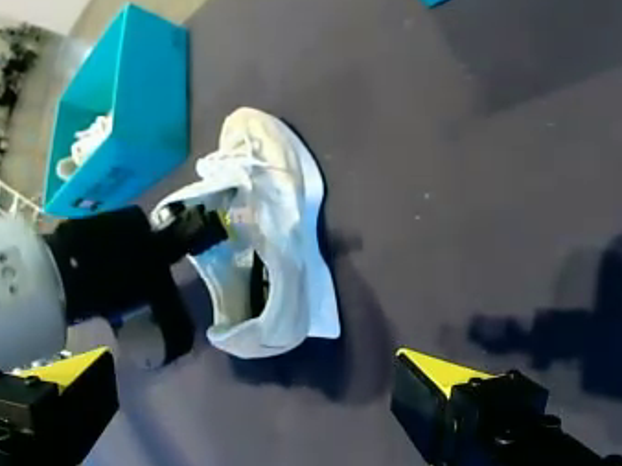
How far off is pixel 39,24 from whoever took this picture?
Its depth is about 173 inches.
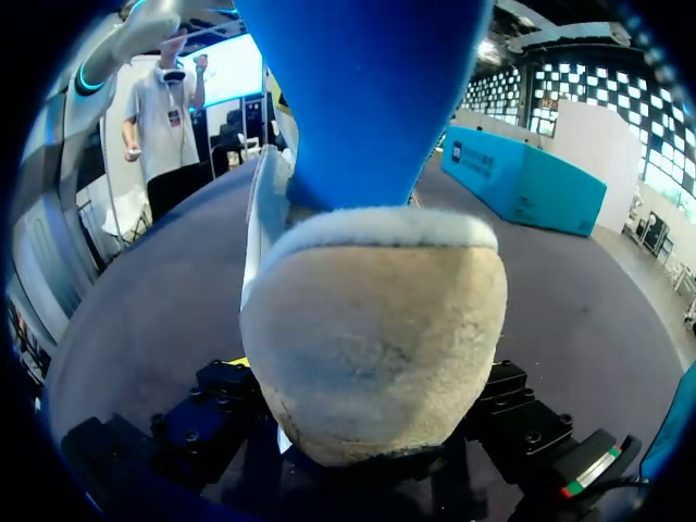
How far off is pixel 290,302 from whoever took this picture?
Its depth is about 2 inches.
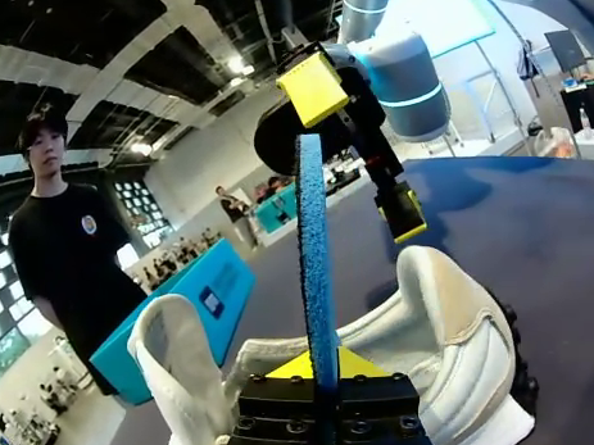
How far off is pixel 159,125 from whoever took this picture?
Its depth is about 292 inches.
